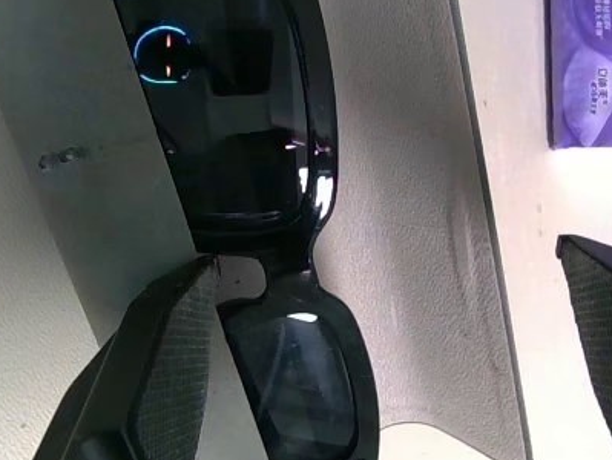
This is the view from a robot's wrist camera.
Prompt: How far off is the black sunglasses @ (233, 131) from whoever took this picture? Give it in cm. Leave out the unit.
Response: 13

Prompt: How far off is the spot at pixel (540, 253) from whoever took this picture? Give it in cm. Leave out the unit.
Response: 25

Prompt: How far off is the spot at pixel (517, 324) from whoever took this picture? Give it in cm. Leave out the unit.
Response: 24

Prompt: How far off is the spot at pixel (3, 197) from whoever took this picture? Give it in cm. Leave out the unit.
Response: 13

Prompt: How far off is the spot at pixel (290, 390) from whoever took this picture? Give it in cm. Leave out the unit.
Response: 15

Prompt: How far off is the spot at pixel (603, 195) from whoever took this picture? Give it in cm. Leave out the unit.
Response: 27

